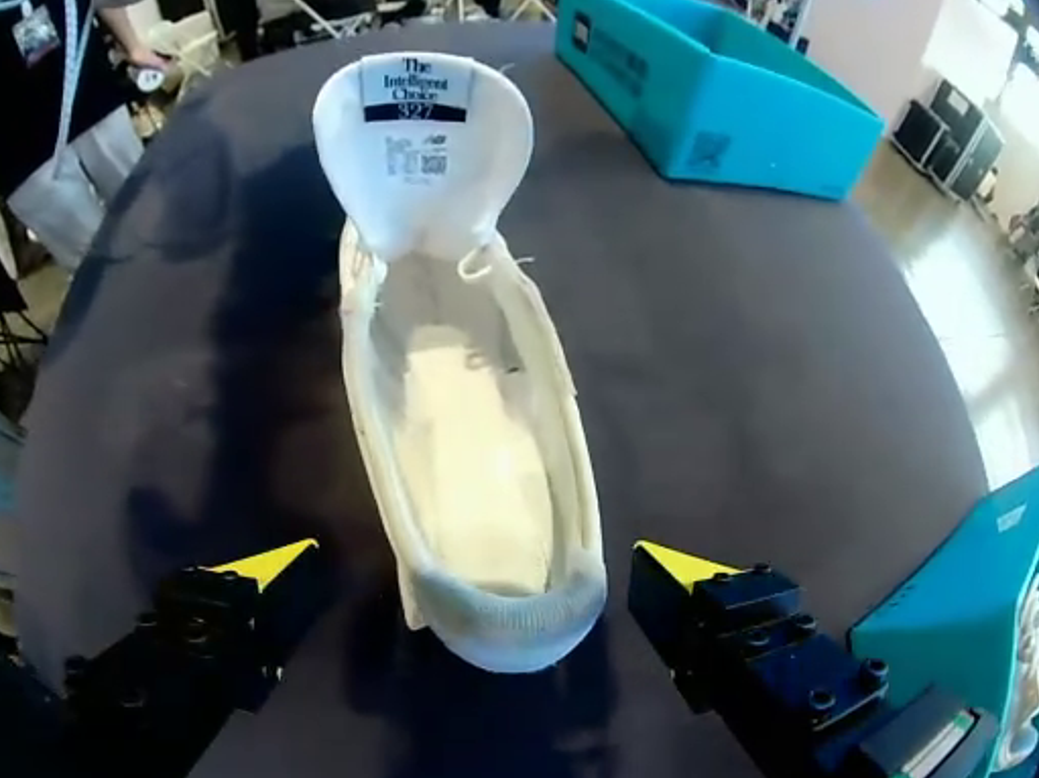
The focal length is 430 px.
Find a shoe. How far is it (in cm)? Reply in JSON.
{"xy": [460, 391], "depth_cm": 23.4}
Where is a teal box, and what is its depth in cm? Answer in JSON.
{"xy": [722, 106], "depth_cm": 26.1}
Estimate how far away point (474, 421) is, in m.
0.228
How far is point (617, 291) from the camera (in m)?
0.280
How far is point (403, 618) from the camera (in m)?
0.193
